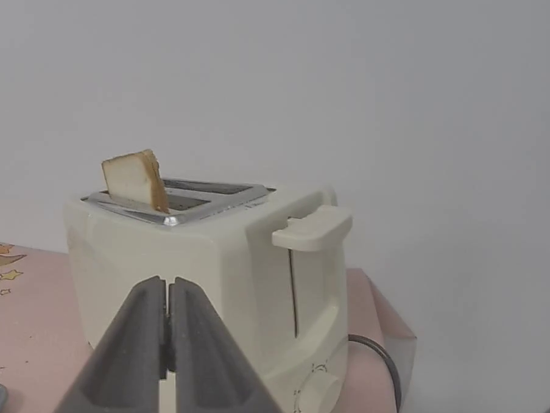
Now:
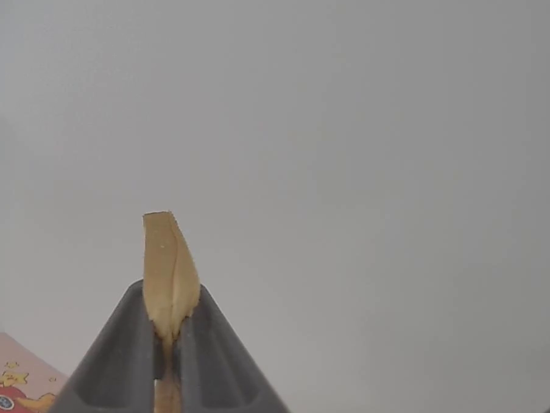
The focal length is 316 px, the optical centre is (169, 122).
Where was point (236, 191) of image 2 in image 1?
[125, 6]
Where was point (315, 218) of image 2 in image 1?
[191, 14]
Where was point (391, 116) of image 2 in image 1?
out of view
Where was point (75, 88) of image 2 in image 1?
out of view
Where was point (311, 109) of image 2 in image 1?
out of view
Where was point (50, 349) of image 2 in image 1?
out of view
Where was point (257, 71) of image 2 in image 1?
out of view
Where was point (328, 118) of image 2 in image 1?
out of view
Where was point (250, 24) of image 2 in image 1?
out of view
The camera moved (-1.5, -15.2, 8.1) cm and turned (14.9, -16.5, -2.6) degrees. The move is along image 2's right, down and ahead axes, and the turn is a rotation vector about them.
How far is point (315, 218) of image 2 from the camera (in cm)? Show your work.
In image 1: (191, 14)
Lens distortion: too large to triangulate
Estimated depth ≈ 35.7 cm
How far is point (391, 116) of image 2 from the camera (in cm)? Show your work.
In image 1: out of view, so can't triangulate
Estimated depth ≈ 32.0 cm
